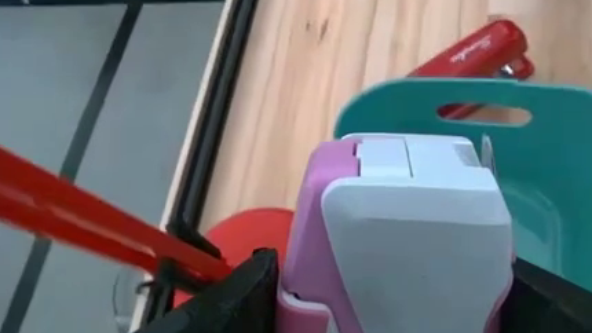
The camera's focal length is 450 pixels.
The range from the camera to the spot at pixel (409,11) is 45.4 centimeters.
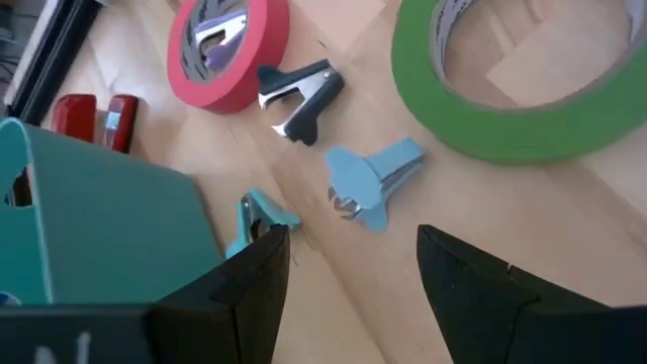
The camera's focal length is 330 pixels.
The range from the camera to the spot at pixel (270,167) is 24.1 centimeters.
